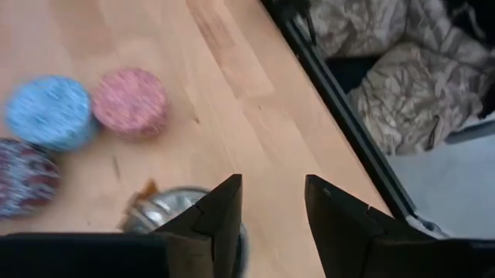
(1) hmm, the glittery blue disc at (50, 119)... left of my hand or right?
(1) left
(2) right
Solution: (1)
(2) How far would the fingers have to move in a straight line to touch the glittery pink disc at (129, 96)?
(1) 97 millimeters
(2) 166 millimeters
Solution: (2)
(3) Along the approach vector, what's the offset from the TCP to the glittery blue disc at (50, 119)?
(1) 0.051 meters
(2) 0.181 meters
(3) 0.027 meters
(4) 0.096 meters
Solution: (4)
